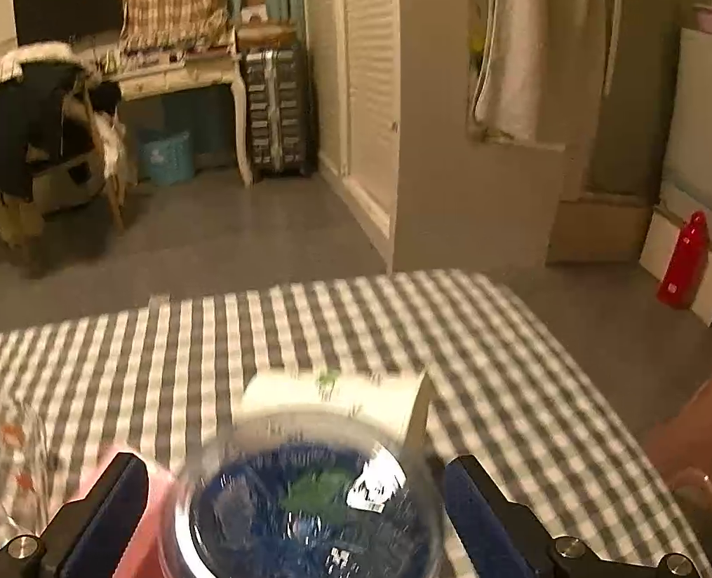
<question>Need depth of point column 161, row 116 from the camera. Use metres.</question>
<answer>It's about 2.17 metres away.</answer>
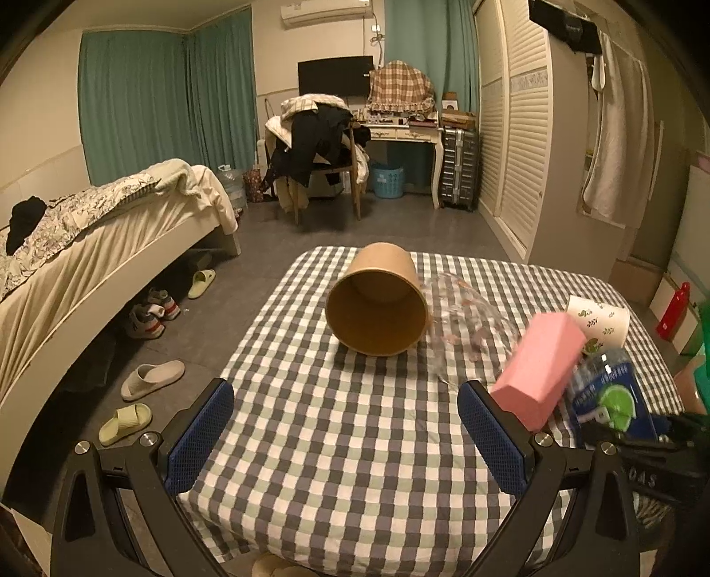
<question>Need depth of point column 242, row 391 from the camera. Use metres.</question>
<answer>It's about 0.21 metres away.</answer>
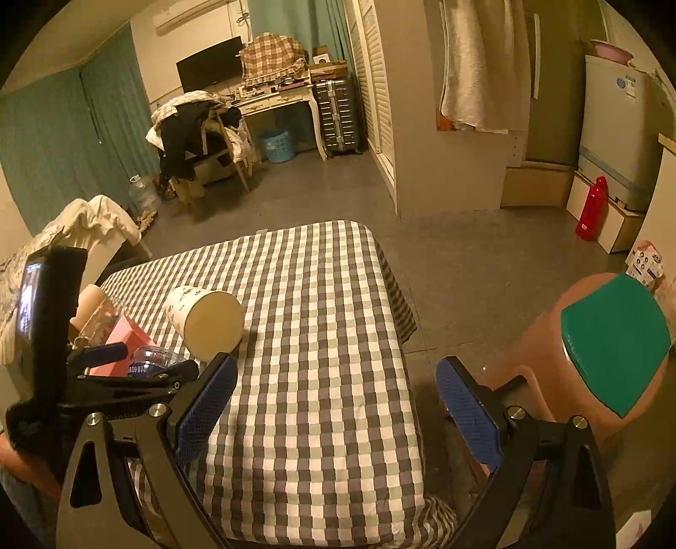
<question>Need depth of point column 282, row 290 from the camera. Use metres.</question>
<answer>It's about 0.29 metres away.</answer>
